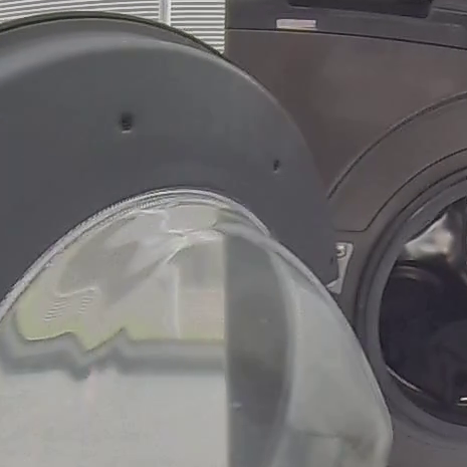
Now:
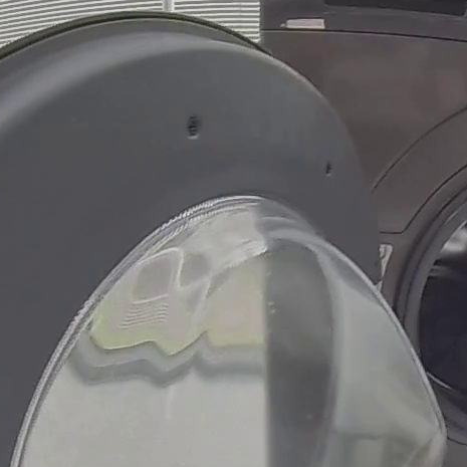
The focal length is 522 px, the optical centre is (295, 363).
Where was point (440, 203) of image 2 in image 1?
[402, 202]
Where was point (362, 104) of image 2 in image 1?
[325, 104]
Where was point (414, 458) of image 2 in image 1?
[358, 455]
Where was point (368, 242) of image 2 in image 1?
[321, 239]
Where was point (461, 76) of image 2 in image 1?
[425, 78]
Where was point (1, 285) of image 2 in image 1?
out of view
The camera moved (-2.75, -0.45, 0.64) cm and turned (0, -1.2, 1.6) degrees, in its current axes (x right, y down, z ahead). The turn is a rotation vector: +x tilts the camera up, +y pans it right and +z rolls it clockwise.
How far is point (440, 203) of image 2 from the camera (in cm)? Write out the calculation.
Match in image 1: (402, 202)
Lens distortion: too large to triangulate
Depth by eye ≈ 45.2 cm
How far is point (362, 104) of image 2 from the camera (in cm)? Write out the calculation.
Match in image 1: (325, 104)
Lens distortion: too large to triangulate
Depth by eye ≈ 40.3 cm
